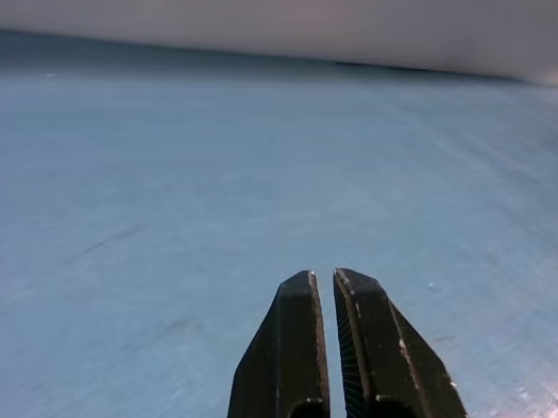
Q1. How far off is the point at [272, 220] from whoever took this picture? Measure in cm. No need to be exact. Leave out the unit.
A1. 24

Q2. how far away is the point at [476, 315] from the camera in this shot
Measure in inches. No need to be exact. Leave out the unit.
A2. 9

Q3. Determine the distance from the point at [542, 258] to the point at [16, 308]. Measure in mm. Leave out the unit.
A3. 308

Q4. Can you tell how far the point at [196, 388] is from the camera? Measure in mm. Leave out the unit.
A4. 153

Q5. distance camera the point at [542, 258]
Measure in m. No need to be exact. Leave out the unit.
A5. 0.28

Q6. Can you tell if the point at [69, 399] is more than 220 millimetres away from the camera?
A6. No

